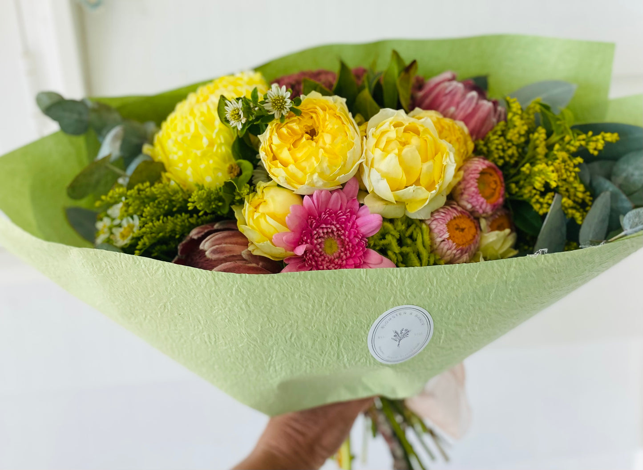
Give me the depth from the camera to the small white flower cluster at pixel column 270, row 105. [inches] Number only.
16.9
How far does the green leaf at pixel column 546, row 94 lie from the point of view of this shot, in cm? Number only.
57.1
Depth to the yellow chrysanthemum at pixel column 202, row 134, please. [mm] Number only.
470
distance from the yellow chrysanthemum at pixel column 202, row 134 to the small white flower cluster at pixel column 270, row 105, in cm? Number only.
7.1
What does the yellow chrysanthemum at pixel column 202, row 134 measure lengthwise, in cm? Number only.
10.3
